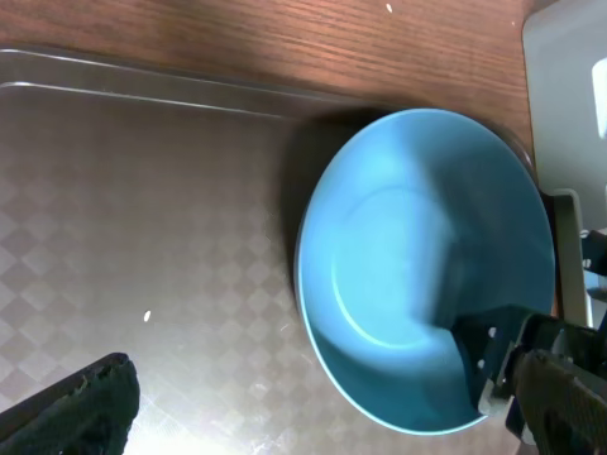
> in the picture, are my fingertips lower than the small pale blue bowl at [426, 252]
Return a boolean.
true
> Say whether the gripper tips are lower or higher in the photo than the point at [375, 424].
higher
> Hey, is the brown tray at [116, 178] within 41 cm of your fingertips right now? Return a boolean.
true
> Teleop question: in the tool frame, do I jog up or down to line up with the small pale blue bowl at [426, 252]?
down
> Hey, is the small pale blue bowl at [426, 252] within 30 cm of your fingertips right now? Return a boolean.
true
